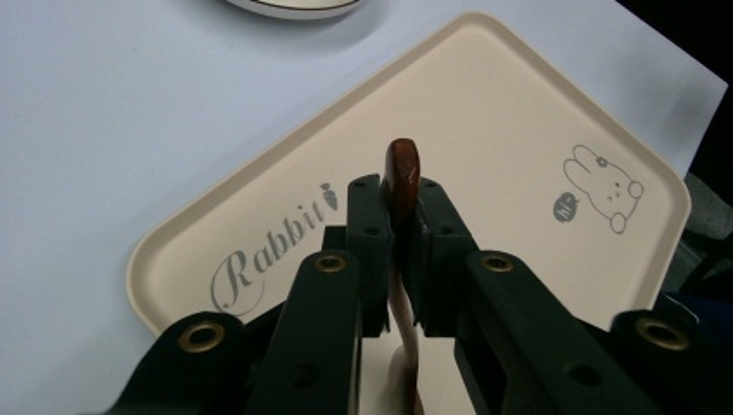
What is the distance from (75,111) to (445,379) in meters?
0.28

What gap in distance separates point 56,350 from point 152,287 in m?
0.05

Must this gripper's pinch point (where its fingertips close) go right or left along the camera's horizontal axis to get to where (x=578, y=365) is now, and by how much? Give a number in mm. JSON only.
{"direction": "right", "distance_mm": 19}

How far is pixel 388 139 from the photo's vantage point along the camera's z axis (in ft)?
0.93

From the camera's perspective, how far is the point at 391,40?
326 mm

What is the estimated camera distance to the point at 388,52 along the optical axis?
0.32 m

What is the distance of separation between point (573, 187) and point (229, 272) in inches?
10.82

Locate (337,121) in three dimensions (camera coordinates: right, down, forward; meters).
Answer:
(-0.021, -0.063, 0.276)

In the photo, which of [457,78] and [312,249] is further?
[457,78]

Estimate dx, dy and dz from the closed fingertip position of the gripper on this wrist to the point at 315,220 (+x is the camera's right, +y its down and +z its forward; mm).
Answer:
(-43, 6, 131)

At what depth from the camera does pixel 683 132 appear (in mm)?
389

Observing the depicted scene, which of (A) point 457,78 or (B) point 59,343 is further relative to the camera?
(A) point 457,78

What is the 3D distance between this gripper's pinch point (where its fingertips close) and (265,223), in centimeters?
14.2

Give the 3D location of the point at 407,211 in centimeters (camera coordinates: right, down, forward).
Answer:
(1.0, 0.1, 9.7)

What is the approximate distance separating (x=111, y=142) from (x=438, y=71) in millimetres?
249

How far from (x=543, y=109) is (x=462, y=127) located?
9.4 centimetres

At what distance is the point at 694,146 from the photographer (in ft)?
1.26

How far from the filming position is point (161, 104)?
0.813ft

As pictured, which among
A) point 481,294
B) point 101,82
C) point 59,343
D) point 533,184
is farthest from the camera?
point 533,184

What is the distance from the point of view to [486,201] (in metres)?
0.28

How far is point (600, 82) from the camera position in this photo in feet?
1.26

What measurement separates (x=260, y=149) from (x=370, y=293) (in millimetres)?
193

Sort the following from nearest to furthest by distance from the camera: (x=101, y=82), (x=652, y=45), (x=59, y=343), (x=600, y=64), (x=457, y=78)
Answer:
(x=59, y=343) → (x=101, y=82) → (x=457, y=78) → (x=600, y=64) → (x=652, y=45)

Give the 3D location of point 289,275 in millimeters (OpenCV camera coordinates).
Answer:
(-46, 41, 225)

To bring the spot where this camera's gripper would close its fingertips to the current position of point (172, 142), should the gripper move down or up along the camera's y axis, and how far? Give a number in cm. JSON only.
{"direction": "up", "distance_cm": 4.4}

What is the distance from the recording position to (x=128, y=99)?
0.798 feet

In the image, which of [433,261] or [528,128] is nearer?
[433,261]
